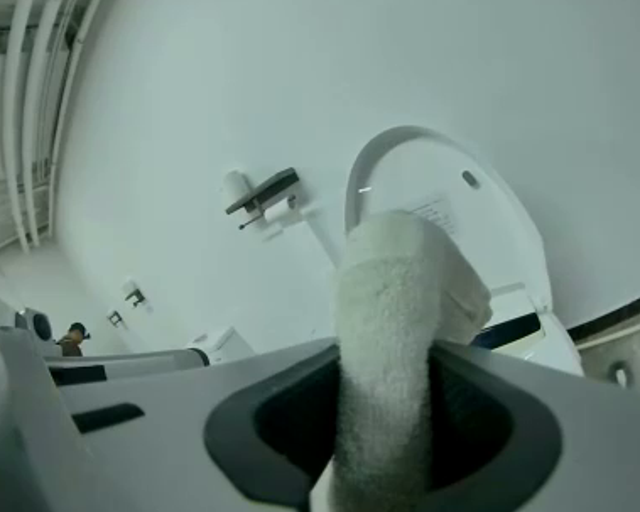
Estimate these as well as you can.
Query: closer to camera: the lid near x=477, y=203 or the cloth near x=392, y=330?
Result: cloth
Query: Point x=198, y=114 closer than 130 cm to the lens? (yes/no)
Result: Yes.
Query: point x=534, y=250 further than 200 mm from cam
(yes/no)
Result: Yes.
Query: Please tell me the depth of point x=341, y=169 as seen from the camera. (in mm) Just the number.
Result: 757
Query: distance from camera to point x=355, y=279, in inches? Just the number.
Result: 4.0
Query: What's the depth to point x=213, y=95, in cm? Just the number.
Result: 83.5
